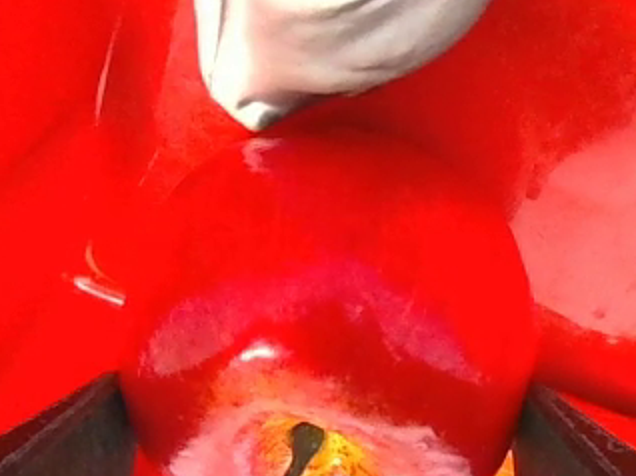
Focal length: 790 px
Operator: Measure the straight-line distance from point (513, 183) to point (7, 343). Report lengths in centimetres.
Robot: 11.5
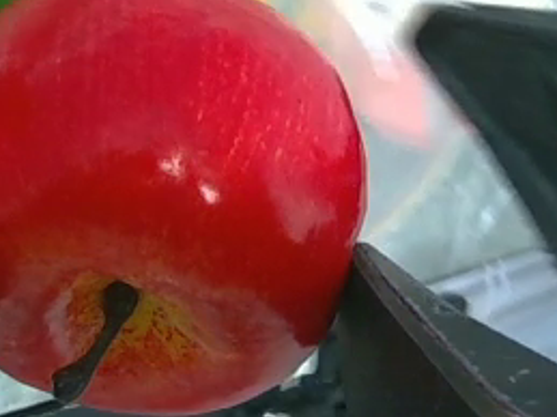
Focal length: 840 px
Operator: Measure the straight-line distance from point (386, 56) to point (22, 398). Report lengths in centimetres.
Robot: 28.9
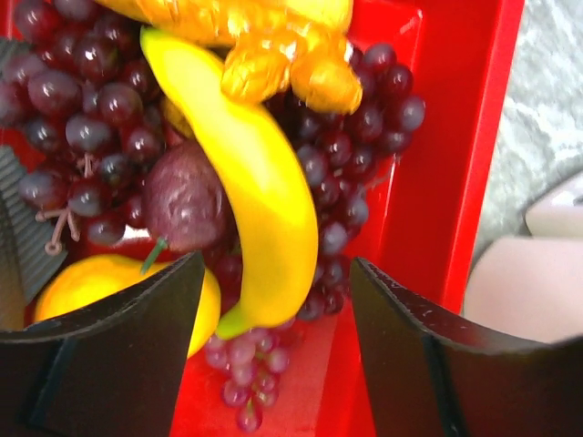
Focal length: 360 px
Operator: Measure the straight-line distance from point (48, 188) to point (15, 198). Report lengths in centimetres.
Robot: 1.9
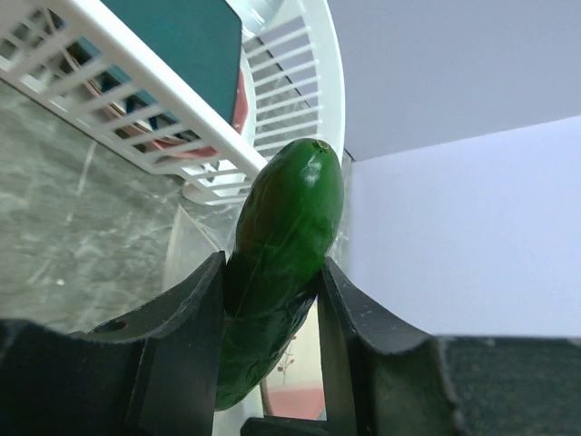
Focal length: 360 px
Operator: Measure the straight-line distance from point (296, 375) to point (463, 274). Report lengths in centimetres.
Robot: 39.7
